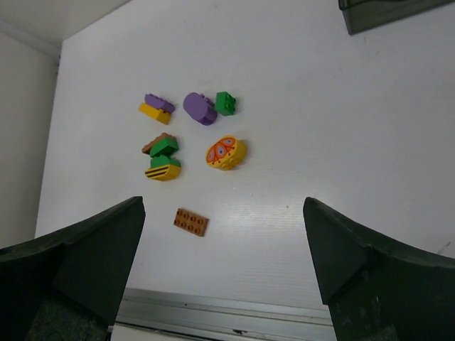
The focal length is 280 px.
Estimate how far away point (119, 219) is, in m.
0.118
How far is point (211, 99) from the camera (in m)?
0.521
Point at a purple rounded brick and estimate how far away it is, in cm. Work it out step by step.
Location: (197, 106)
Edges: (186, 98), (215, 119)
Apparent size = √((215 − 186)² + (119 − 98)²) = 36 px
Actual size ≈ 6.8 cm
Distance = focal length × actual size ÷ apparent size = 280 × 6.8 ÷ 36 = 52.9 cm
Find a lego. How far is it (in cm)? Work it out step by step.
Location: (193, 223)
Edges: (187, 231), (194, 213)
Apparent size = √((194 − 187)² + (231 − 213)²) = 19 px
Actual size ≈ 3.2 cm
Distance = focal length × actual size ÷ apparent size = 280 × 3.2 ÷ 19 = 47.2 cm
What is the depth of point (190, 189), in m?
0.503
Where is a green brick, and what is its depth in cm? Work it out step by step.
Location: (166, 147)
Edges: (151, 148), (178, 145)
Apparent size = √((178 − 151)² + (148 − 145)²) = 27 px
Actual size ≈ 4.9 cm
Distance = focal length × actual size ÷ apparent size = 280 × 4.9 ÷ 27 = 50.8 cm
